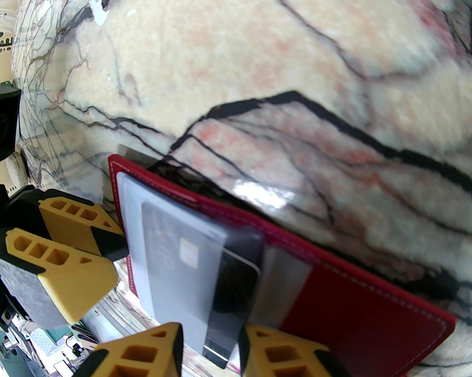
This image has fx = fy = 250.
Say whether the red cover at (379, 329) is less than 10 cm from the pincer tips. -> yes
